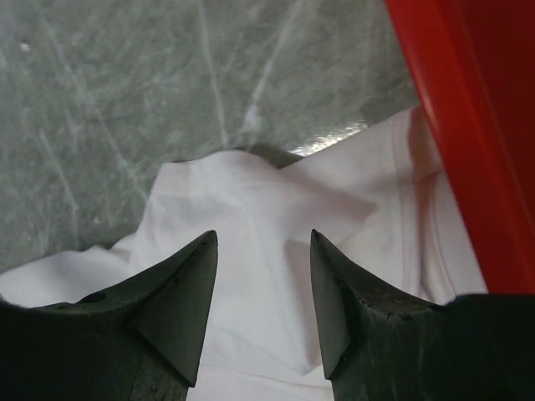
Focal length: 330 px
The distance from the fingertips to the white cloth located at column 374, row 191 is 2.7in.
